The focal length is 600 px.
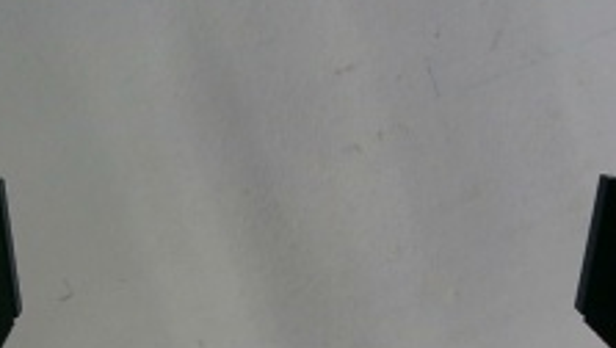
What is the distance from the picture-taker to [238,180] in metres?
0.21

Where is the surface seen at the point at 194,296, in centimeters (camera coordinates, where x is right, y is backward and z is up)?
(-4.2, -21.8, -4.5)

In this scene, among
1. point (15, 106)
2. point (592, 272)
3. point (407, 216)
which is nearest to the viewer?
point (592, 272)

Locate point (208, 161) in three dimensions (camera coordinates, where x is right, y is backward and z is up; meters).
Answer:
(-0.035, -0.209, 0.004)

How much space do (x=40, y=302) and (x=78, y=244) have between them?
27 millimetres

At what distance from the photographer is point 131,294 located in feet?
0.70

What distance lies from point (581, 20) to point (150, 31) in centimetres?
14.6

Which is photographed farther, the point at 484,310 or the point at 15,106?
the point at 484,310

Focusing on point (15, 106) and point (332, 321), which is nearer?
point (15, 106)

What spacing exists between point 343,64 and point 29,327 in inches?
5.86

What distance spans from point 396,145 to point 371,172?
0.042 ft

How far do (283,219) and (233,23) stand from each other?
0.07 metres

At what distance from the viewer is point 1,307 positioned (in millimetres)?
93

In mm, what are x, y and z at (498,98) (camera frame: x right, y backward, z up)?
(65, -217, 26)

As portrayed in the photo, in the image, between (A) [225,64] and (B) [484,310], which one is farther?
(B) [484,310]

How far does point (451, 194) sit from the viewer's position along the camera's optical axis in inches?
8.73

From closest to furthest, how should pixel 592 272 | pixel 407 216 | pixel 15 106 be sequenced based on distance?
pixel 592 272 < pixel 15 106 < pixel 407 216

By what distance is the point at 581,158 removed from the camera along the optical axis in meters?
0.23

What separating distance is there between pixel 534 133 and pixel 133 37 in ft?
0.47

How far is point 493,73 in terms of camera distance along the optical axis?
0.705 feet

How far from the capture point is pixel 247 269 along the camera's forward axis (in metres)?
0.22

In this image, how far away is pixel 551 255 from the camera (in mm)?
231

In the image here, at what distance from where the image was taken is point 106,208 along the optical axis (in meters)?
0.21
